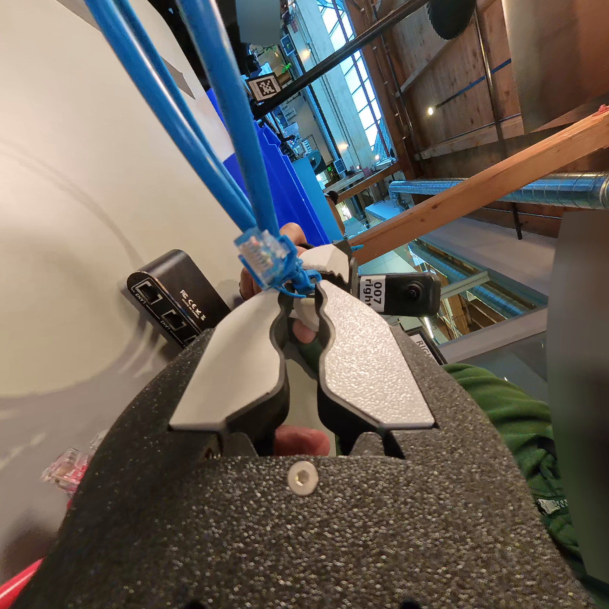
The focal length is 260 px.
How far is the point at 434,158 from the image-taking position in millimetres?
4990

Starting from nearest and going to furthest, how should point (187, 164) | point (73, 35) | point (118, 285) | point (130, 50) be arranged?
point (130, 50)
point (118, 285)
point (73, 35)
point (187, 164)

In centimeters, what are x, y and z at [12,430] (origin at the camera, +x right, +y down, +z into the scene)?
(-10.7, 4.6, 9.4)

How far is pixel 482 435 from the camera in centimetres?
6.1

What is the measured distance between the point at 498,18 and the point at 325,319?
4.430 m

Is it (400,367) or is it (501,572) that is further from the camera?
(400,367)

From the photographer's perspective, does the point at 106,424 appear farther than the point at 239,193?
Yes

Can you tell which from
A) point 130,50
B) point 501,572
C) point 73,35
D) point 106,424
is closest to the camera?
point 501,572

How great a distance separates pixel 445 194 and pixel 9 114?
2.045m

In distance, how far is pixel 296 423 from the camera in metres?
0.296

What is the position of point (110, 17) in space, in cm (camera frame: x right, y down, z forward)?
(-4.4, -6.5, 5.8)

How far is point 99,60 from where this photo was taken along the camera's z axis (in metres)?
0.248

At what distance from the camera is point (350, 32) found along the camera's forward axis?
473.4 centimetres

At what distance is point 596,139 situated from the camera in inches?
59.76

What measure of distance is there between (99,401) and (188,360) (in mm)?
81

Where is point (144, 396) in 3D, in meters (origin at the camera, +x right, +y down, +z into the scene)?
(-0.043, 0.025, 0.069)

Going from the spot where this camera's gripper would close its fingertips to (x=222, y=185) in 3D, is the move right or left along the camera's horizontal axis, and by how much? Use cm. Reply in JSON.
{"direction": "left", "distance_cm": 2.4}

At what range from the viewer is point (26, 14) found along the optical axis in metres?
0.188

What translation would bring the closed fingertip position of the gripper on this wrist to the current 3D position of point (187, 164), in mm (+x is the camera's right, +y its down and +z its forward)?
(-151, -170, 187)

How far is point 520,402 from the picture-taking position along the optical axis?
1.129 ft

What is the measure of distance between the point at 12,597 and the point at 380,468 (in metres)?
0.108

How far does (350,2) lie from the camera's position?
4.472 metres

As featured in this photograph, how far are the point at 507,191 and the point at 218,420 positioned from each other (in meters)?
2.226

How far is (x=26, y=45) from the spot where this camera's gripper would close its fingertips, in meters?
0.255

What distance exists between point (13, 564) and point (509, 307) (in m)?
4.259

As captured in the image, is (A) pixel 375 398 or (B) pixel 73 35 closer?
(A) pixel 375 398

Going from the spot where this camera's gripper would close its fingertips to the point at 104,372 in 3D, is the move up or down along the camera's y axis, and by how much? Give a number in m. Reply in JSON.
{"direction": "down", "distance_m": 0.045}
